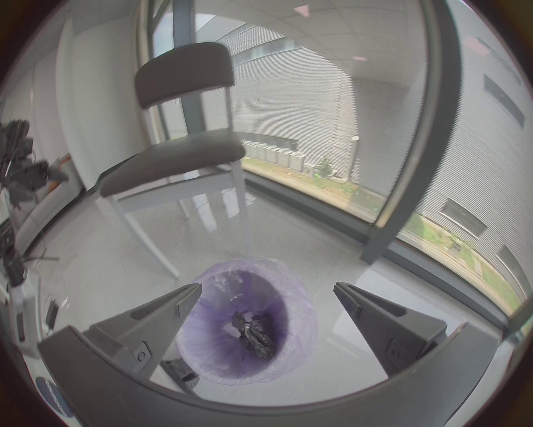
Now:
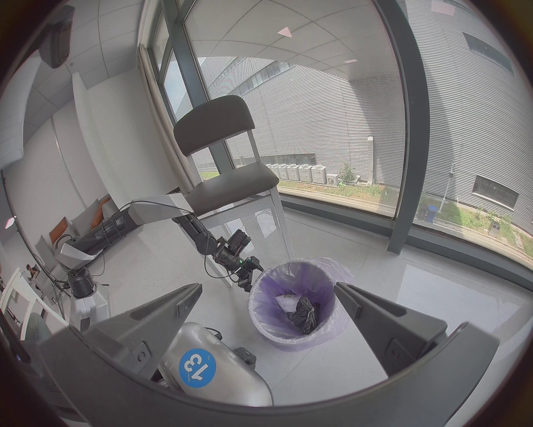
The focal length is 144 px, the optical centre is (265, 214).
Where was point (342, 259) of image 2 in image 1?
[309, 260]
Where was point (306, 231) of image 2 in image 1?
[273, 221]
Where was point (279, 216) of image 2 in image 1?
[240, 198]
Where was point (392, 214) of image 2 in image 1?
[371, 220]
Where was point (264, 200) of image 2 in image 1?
[226, 175]
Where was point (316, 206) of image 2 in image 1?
[289, 195]
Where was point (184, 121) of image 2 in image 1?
[152, 68]
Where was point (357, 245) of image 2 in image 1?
[328, 247]
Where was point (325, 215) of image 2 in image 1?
[298, 207]
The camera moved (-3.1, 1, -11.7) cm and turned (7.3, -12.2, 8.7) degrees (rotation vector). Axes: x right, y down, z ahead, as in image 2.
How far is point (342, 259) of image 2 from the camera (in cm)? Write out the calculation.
Match in image 1: (309, 260)
Lens distortion: too large to triangulate
Depth ≈ 56.8 cm
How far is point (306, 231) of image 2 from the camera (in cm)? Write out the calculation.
Match in image 1: (273, 221)
Lens distortion: small
Corrected for the turn = (273, 221) rotated by (-7.3, 12.2, -8.7) degrees = (307, 236)
Disparity in y = 236 - 231 = 5 px, too small to triangulate
Depth ≈ 78.6 cm
